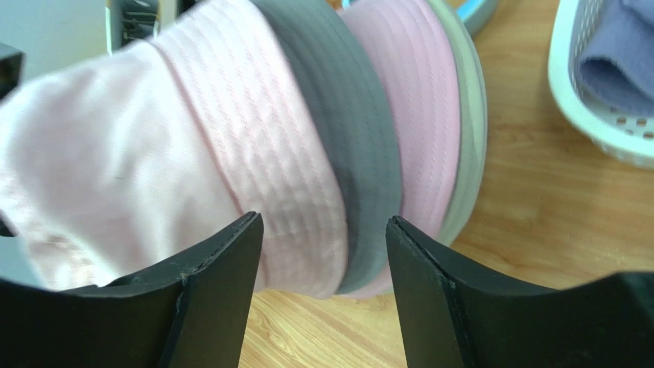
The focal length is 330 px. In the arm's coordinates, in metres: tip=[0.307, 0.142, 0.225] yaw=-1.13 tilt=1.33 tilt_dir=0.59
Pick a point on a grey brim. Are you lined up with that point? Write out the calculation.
Grey brim: at (360, 138)
Spot straight below the gripper: (335, 227)
Offset right in the image ~ 0.015 m
Offset up in the image ~ 0.047 m
Image right, in the arm's axes = (cos(yaw), sin(yaw)) = (cos(-1.13), sin(-1.13)) = (0.427, -0.904)
Image up, in the arm's axes = (-sin(yaw), cos(yaw)) = (0.904, 0.427)
Move = offset right * image right + offset up * image up = 0.015 * (0.427, -0.904) + 0.047 * (0.904, 0.427) = (0.049, 0.007) m
New position = tip + move = (0.307, 0.142) + (0.049, 0.007) = (0.356, 0.149) m
Length of the move = sqrt(0.049**2 + 0.007**2) = 0.049 m
Lined up (within 0.02 m)? 0.049 >= 0.02, so no
